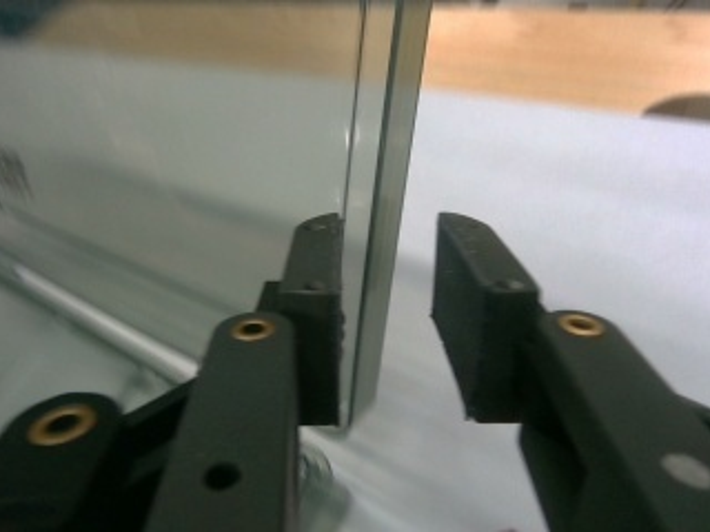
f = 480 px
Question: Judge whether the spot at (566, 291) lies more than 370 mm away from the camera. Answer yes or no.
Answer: No

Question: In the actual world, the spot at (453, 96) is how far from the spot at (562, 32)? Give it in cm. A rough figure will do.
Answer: 9 cm

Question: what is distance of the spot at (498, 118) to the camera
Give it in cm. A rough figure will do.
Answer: 21 cm

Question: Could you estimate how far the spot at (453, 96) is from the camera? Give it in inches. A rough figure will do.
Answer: 9 in

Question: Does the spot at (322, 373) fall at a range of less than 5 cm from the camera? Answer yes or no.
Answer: No

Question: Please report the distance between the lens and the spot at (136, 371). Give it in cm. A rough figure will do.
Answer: 18 cm

